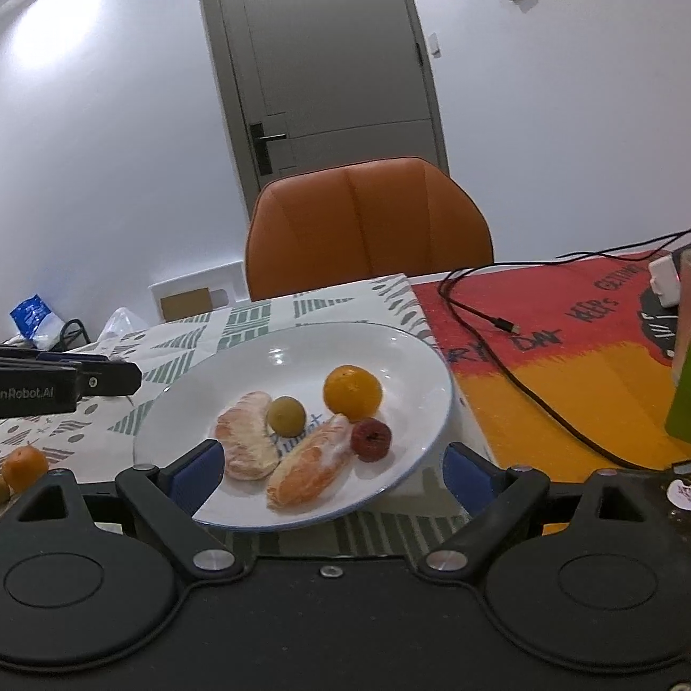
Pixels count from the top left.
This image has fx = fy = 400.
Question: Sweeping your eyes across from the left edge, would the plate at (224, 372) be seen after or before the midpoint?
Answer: before

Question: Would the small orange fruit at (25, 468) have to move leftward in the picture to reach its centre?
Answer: no

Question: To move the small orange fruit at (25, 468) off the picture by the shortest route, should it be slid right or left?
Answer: left

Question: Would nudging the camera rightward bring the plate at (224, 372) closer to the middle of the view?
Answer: no

